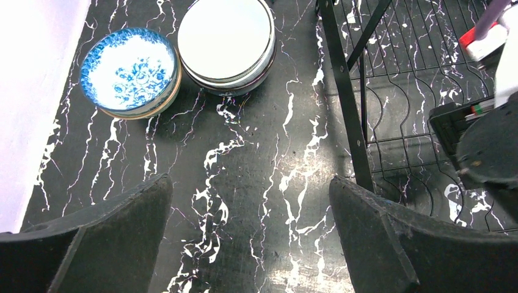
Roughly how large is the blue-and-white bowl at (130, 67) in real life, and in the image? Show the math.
Real span ≈ 12.0 cm
Edge pixels: (80, 73), (181, 73)
Apparent span = 181 − 80 = 101 px
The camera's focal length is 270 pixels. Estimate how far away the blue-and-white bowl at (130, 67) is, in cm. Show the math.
Depth = focal length × real span ÷ apparent span = 270 × 12.0 ÷ 101 = 32.1 cm
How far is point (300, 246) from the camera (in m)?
0.337
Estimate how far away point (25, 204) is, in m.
0.368
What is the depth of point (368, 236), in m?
0.100
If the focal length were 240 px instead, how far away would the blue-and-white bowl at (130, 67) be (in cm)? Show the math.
Depth = focal length × real span ÷ apparent span = 240 × 12.0 ÷ 101 = 28.5 cm
